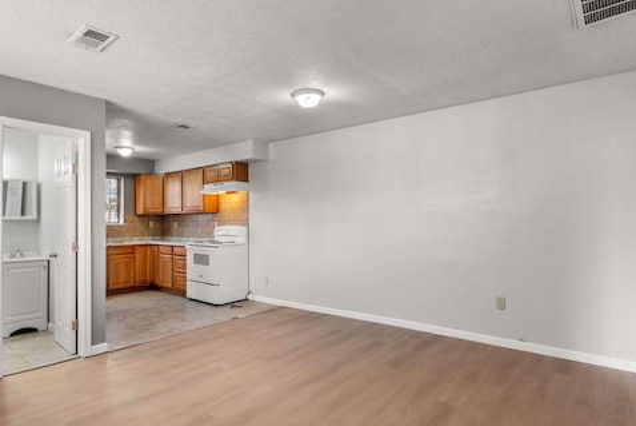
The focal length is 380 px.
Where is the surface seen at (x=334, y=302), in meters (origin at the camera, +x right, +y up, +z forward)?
(0.20, -1.24, 5.27)

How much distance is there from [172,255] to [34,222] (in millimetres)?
2342

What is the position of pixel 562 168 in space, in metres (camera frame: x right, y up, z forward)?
(2.26, 0.41, 3.84)

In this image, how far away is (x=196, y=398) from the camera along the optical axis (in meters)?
2.64

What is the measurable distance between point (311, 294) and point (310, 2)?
404cm

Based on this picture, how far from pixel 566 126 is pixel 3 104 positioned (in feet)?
16.4

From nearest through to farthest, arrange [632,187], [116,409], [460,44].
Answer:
[116,409] → [460,44] → [632,187]

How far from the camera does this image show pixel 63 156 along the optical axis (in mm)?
3642

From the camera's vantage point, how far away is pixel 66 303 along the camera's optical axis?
350 cm

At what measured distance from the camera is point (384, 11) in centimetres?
239

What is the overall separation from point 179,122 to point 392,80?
8.72 feet

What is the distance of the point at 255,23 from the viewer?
2.43m

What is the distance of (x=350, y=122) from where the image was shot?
4935 mm

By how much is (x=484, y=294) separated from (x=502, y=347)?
0.54 metres

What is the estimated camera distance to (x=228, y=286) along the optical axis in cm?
581

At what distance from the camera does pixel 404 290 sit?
471 cm

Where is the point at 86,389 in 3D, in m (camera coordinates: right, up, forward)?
(-1.78, -1.35, 2.70)

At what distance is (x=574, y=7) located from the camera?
8.07 ft

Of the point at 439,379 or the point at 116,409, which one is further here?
the point at 439,379

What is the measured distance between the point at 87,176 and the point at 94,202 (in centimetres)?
25

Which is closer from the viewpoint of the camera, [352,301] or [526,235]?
[526,235]

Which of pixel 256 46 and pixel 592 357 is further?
pixel 592 357

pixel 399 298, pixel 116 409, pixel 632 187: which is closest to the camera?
pixel 116 409
